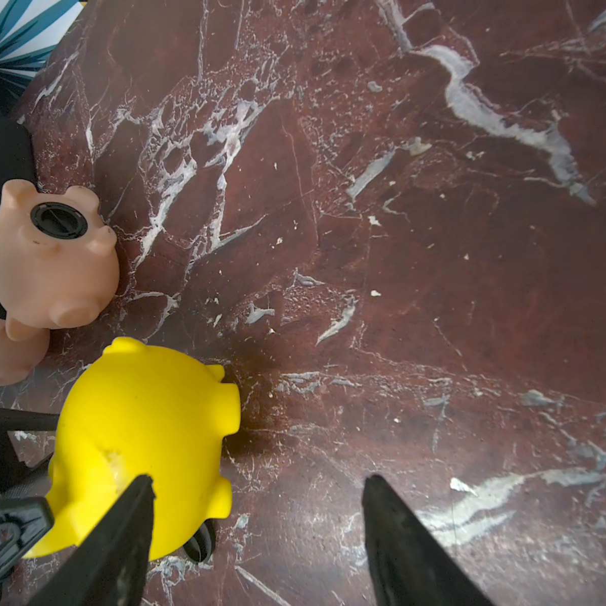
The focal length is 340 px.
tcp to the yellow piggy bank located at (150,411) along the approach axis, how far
The approach-axis offset between the TCP and the yellow piggy bank located at (150,411) is 72 mm.
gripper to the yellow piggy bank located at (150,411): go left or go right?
Measured against the claw, the yellow piggy bank located at (150,411) lies left.
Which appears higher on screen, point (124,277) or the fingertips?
In the photo, point (124,277) appears higher than the fingertips.
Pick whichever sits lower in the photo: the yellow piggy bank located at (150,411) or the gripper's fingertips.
In the photo, the gripper's fingertips appear lower than the yellow piggy bank located at (150,411).
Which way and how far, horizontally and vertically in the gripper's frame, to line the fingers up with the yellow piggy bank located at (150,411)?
Aligning the claw with the yellow piggy bank located at (150,411) in the gripper's frame takes 56 mm left and 41 mm down.
